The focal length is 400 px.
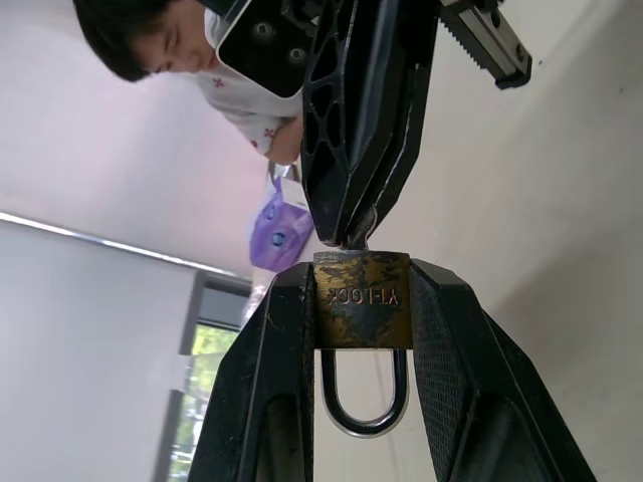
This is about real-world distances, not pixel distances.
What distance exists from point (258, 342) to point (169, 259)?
112.7 centimetres

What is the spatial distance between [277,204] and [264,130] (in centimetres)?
47.0

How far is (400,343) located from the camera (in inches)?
3.65

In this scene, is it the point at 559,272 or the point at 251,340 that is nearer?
the point at 251,340

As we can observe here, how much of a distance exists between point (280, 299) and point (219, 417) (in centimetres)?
2.4

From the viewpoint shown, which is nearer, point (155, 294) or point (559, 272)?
point (559, 272)

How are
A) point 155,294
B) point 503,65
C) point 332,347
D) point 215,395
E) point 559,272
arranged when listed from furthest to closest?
point 155,294 > point 559,272 > point 503,65 > point 332,347 > point 215,395

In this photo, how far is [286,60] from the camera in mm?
157

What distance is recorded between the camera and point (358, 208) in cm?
10.6

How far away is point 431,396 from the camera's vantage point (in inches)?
2.98

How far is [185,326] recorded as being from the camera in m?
1.049

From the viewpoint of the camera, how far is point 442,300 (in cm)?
7.3

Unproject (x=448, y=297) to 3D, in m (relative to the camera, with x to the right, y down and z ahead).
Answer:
(0.024, 0.010, 0.073)

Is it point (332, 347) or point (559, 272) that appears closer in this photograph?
point (332, 347)

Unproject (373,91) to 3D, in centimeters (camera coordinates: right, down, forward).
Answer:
(1.2, -3.5, 9.2)

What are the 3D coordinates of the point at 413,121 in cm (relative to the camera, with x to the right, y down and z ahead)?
(2.2, -3.0, 9.6)

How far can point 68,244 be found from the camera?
40.67 inches

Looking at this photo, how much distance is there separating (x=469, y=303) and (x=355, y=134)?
4.8cm

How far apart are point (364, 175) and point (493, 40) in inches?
2.73

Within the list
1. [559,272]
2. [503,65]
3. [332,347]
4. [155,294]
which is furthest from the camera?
[155,294]

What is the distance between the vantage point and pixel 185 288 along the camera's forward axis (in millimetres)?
1098

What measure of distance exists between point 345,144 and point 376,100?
0.012 metres

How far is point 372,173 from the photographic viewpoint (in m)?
0.098
